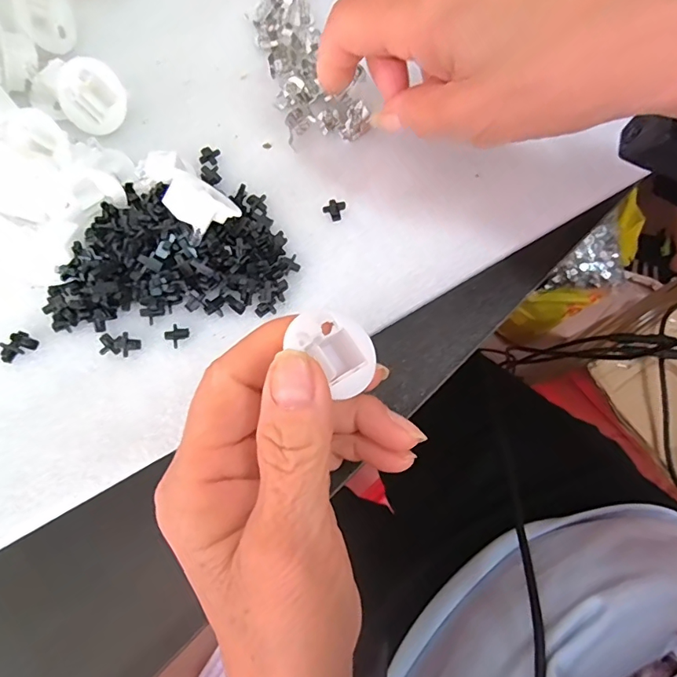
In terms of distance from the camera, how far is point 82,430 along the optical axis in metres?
0.205

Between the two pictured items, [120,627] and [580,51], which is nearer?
[580,51]

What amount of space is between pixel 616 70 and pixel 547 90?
0.020 meters

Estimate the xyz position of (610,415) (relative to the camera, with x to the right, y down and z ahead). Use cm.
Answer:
(29.2, 8.3, 51.2)

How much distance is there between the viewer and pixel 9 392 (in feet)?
0.684

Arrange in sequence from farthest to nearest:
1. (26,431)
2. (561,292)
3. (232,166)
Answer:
1. (561,292)
2. (232,166)
3. (26,431)

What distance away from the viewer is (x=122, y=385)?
0.690 ft

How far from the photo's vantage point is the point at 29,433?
20.3 centimetres

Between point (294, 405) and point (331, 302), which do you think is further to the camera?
point (331, 302)

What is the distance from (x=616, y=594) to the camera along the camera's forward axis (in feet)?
0.815

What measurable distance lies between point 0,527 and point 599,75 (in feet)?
0.904

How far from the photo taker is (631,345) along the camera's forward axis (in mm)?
498

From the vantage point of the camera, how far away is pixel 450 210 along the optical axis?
0.786 ft

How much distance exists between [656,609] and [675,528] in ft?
0.309

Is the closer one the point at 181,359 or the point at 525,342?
the point at 181,359

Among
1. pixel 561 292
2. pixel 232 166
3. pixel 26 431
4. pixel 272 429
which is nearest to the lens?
pixel 272 429

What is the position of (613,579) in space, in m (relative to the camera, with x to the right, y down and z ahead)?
(0.147, 0.129, 0.255)

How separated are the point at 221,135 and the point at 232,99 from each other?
2.3 centimetres

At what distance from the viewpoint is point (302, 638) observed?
13.3 cm

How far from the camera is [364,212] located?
237 millimetres

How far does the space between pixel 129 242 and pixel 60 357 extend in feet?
0.201

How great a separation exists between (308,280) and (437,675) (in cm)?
23.2

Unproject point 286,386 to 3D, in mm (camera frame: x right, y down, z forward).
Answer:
(-16, 14, 142)
